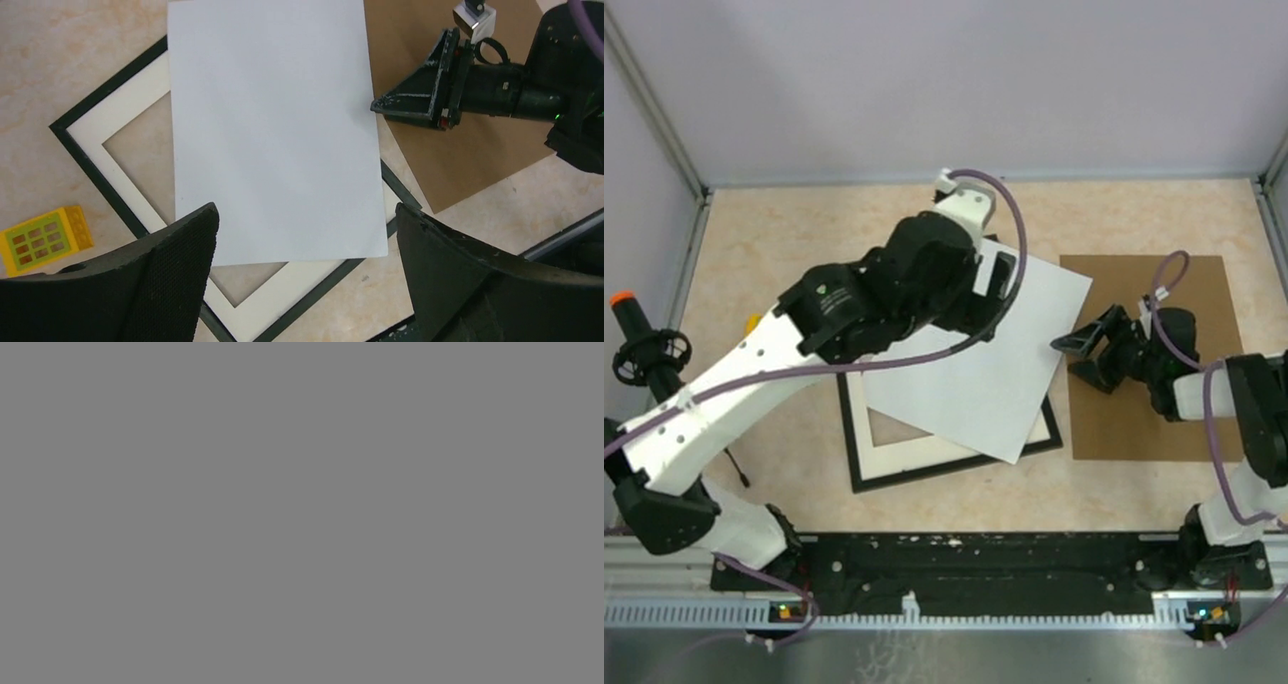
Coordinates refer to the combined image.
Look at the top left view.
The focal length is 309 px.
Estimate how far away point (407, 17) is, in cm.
47.6
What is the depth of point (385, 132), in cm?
46.1
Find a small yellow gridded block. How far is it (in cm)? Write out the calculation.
Pixel: (45, 239)
Edge pixels: (34, 218), (51, 261)
Apparent span = sqrt((51 - 34)^2 + (261 - 218)^2) = 46 px
Real span: about 6.2 cm
Distance from the camera = focal length * real span / apparent span = 309 * 6.2 / 46 = 41.6 cm
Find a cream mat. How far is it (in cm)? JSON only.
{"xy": [136, 100], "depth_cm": 45.6}
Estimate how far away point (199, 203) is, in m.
0.447
